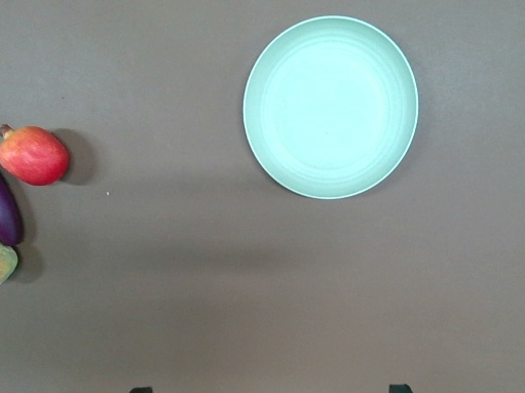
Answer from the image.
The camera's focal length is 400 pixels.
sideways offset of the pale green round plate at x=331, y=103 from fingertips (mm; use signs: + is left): -58
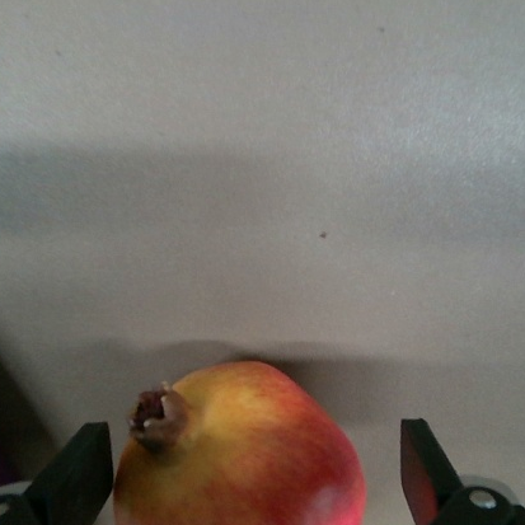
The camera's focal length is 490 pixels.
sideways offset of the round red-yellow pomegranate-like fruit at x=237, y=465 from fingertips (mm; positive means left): 3
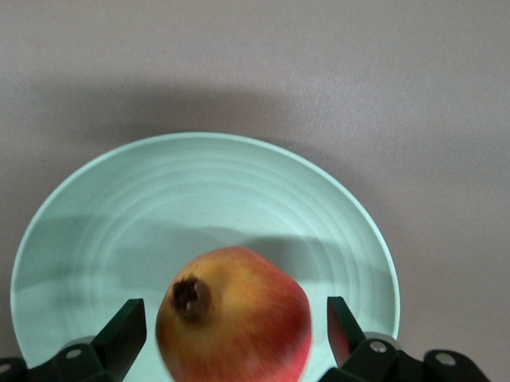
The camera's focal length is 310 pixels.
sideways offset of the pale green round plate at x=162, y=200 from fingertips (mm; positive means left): 45
